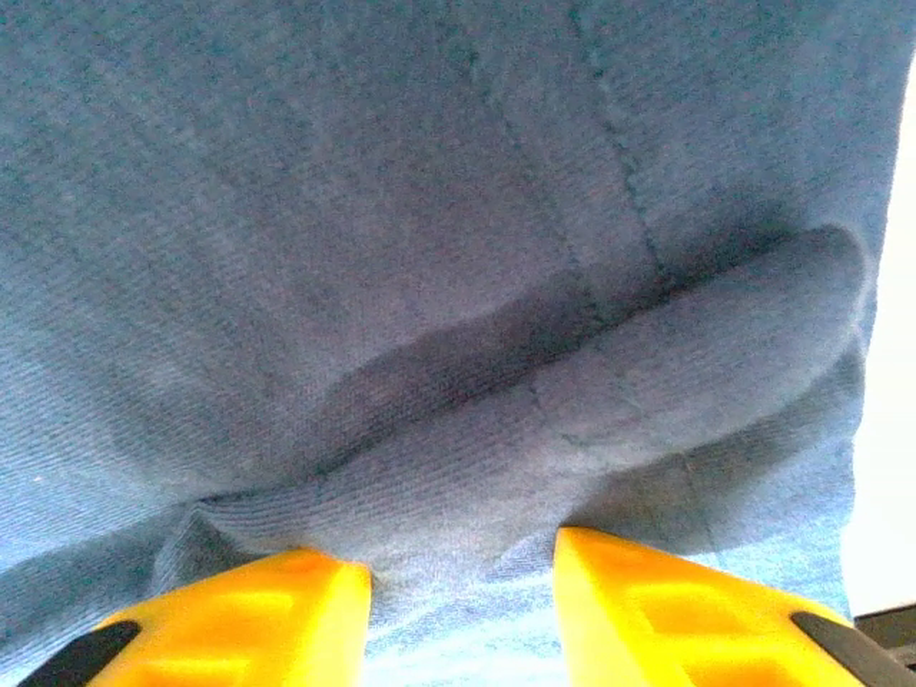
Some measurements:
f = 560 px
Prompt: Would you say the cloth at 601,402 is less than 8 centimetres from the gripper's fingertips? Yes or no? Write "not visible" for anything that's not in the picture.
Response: yes

